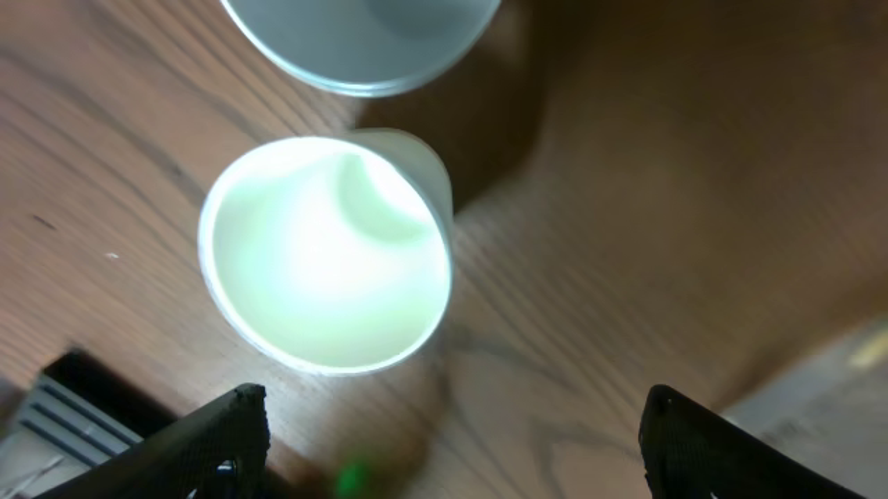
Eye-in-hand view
left or right of the jaws: the white cup at [328, 212]
Left, I think.
How far in front of the end effector tip, along its axis, is the white cup at [328, 212]? Answer in centimeters.
The white cup at [328, 212]: 12.0 centimeters.
